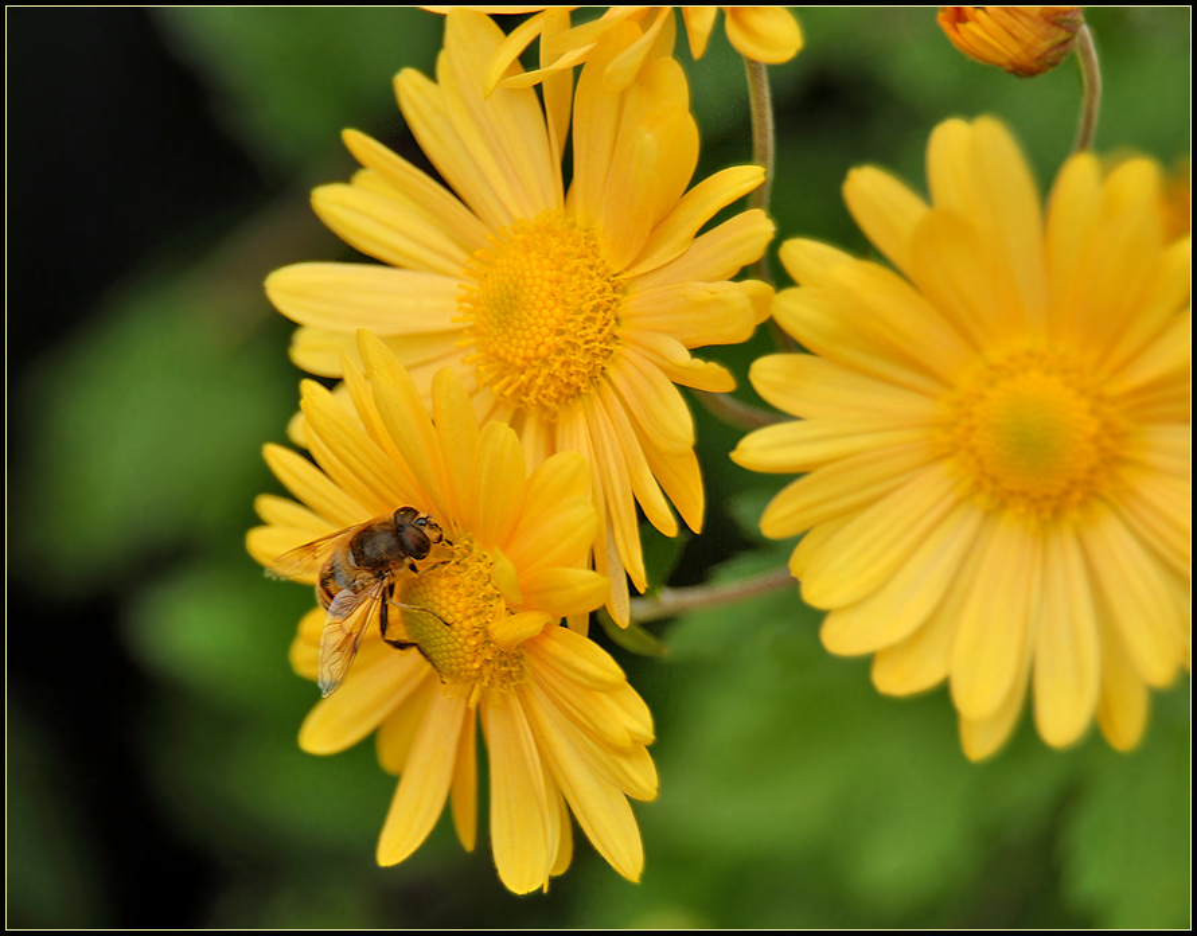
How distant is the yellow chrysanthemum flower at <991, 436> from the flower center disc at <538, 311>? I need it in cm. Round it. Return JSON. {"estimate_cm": 3}
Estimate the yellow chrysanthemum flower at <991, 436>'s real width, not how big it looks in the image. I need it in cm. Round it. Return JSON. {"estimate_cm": 4}
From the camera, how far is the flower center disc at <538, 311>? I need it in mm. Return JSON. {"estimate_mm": 115}
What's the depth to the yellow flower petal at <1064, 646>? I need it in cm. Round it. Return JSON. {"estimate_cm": 11}
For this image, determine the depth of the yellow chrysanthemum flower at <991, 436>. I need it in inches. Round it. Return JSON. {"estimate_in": 4}
